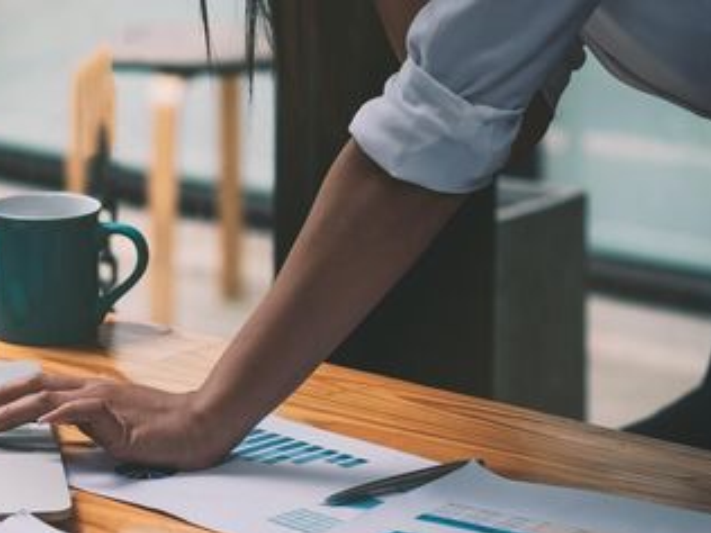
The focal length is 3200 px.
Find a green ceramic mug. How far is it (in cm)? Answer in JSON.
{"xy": [52, 268], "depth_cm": 202.9}
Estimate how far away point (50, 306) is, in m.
2.031
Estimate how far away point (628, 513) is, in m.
1.699
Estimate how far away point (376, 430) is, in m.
1.865
